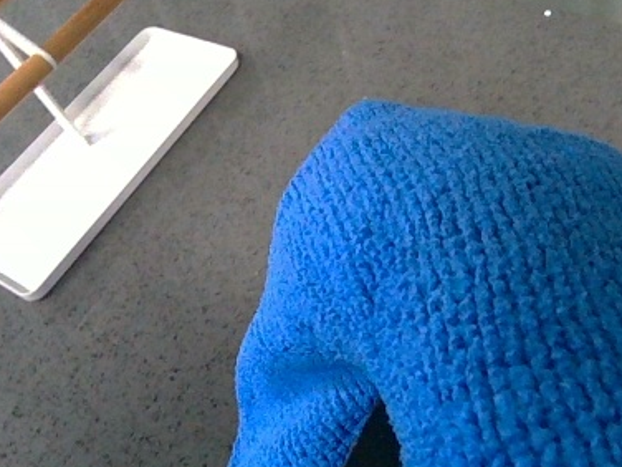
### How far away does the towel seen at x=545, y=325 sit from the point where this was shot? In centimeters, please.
Around 6.3 centimeters

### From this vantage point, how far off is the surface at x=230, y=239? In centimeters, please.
Around 44.6 centimeters

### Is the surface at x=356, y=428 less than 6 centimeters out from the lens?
Nope

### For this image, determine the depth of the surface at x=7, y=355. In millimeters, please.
Around 441 millimeters

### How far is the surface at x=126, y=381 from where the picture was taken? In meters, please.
Around 0.405 meters

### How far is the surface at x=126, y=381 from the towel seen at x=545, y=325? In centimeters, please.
Around 37.6 centimeters

